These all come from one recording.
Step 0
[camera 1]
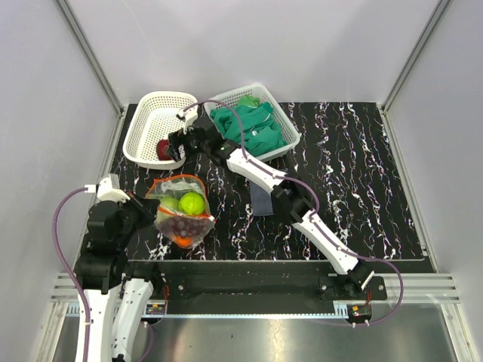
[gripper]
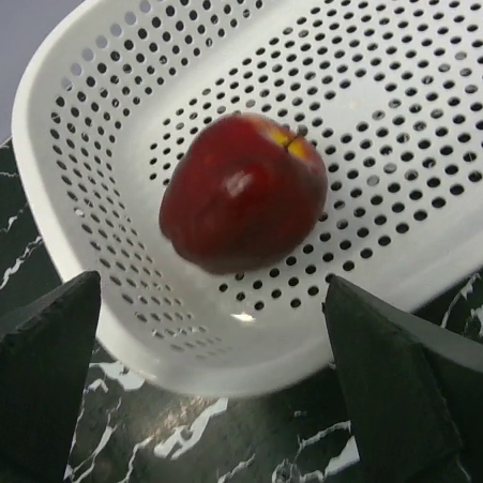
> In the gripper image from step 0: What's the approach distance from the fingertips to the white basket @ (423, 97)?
5 in.
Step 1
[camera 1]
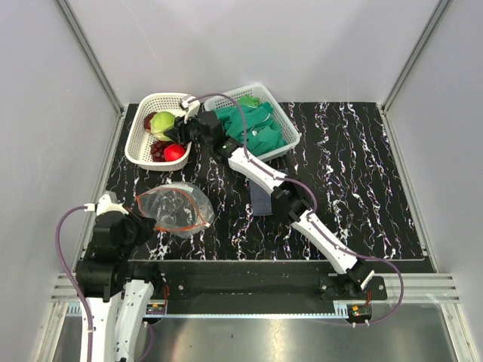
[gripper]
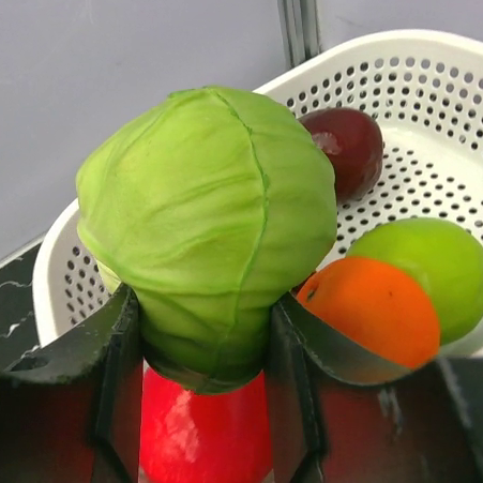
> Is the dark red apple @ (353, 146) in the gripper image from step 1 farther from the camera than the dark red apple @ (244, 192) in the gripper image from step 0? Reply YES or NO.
YES.
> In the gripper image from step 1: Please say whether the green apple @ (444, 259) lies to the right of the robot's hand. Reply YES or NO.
YES.
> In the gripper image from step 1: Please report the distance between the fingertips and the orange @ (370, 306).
3 in.
